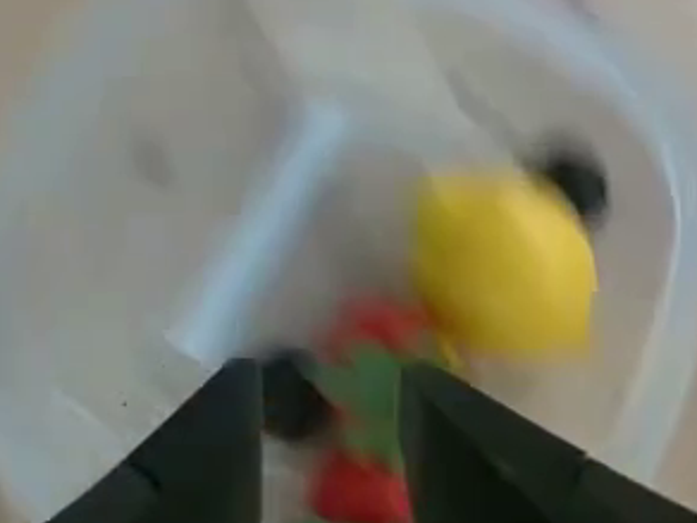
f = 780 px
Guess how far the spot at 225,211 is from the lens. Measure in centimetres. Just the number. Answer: 22.2
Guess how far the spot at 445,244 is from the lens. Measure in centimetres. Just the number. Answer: 18.5
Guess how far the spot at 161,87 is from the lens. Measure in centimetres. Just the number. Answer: 22.8
